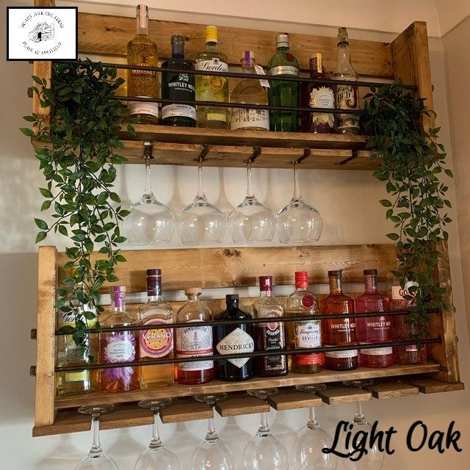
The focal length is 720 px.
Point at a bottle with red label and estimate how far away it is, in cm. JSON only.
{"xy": [155, 335], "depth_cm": 174.8}
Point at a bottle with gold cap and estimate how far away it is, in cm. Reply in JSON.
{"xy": [212, 84], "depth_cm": 188.4}
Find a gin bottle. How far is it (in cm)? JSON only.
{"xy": [139, 76], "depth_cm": 181.9}
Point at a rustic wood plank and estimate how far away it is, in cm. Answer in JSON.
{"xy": [243, 385], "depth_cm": 173.2}
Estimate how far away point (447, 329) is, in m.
1.874
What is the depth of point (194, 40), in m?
1.982
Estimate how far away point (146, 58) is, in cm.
184.3
